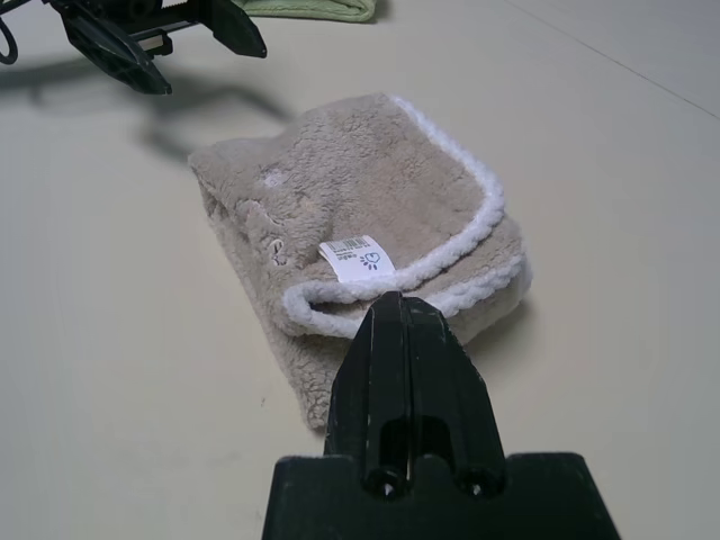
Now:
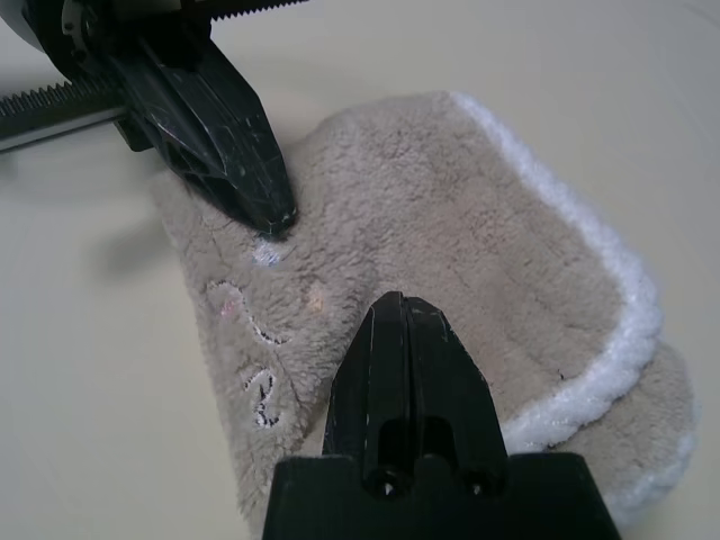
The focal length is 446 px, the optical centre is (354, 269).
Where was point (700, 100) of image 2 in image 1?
[580, 109]
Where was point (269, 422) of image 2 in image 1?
[280, 264]
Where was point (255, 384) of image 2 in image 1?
[272, 246]
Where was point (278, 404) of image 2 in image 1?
[285, 254]
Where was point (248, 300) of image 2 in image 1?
[263, 205]
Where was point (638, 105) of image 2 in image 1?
[535, 112]
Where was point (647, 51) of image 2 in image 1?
[544, 77]
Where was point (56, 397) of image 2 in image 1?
[133, 290]
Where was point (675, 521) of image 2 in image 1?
[538, 341]
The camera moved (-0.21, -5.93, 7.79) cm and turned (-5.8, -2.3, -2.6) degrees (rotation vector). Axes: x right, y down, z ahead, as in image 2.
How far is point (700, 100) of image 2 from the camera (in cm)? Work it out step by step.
Same point in image 1: (580, 109)
Lens distortion: small
With the camera's turn undone = (580, 109) rotated by (5.8, 2.3, 2.6) degrees = (622, 63)
Shift in x = 622 - 700 = -78 px
Pixels from centre = 622 - 354 = 268 px
Depth = (focal length * move right - pixels from centre * move ahead) / shift = (446 * (-0.21) - 268 * 7.79) / (-78) = (-93.66 - 2087.72) / (-78) = -2181.38 / (-78) = 28.0 cm
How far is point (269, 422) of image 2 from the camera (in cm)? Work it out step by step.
Same point in image 1: (280, 264)
Lens distortion: small
With the camera's turn undone = (280, 264) rotated by (5.8, 2.3, 2.6) degrees = (299, 216)
Shift in y = 216 - 422 = -206 px
Pixels from centre = 216 - 269 = -53 px
Depth = (focal length * move down - pixels from centre * move ahead) / shift = (446 * (-5.93) - (-53) * 7.79) / (-206) = (-2644.78 - (-412.87)) / (-206) = -2231.91 / (-206) = 10.8 cm
